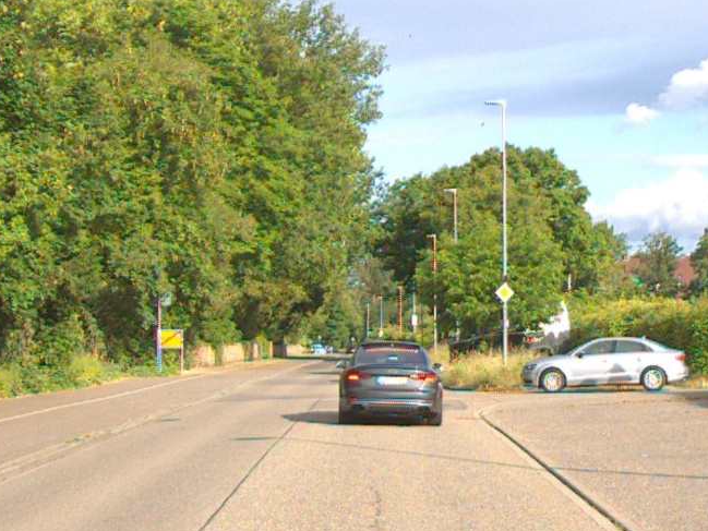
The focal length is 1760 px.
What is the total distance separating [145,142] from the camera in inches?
2837

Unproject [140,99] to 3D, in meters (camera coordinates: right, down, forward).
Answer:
(-8.72, -6.44, 73.03)

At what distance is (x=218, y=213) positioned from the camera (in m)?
77.3

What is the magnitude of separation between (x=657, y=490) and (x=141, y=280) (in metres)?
48.3

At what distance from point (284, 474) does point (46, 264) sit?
2419 cm

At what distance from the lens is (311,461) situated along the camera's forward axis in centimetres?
2285

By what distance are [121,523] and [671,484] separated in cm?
629

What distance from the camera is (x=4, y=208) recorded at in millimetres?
41519

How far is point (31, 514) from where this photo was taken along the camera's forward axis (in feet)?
57.4

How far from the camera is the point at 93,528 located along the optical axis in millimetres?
15540

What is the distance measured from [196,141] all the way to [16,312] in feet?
96.5

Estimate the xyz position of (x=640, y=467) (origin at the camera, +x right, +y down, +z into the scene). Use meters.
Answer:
(3.50, 2.35, 21.29)

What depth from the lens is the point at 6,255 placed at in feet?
122

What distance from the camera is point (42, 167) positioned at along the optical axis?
40594 millimetres

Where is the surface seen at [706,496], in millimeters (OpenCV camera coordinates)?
(3524, 2209, 17411)

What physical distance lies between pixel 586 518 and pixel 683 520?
0.94m

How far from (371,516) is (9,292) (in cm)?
2542

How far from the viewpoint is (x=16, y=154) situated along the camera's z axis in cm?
4063
